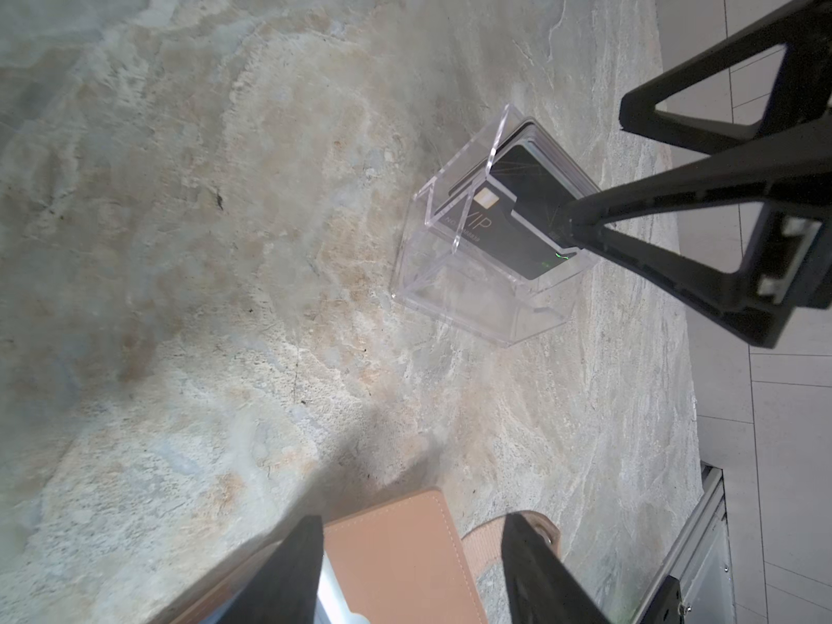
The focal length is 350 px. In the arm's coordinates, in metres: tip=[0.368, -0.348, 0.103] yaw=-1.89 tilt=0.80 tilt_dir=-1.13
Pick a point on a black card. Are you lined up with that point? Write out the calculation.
Black card: pixel (520, 216)
Where the gripper would land, going straight down: (306, 450)
Gap right in the picture ≈ 0.087 m
Gap up in the picture ≈ 0.107 m
Picture right, in the arm's axes = (cos(yaw), sin(yaw)) = (cos(-1.89), sin(-1.89)) = (-0.314, -0.949)
Picture up, in the arm's axes = (-sin(yaw), cos(yaw)) = (0.949, -0.314)
Move = gap right · picture right + gap up · picture up = 0.087 · (-0.314, -0.949) + 0.107 · (0.949, -0.314) = (0.074, -0.116) m
Target = tip + move = (0.368, -0.348) + (0.074, -0.116) = (0.442, -0.464) m
Distance to move = √(0.074² + (-0.116)²) = 0.138 m
Lined up (within 0.02 m)? 0.138 ≥ 0.02, so no
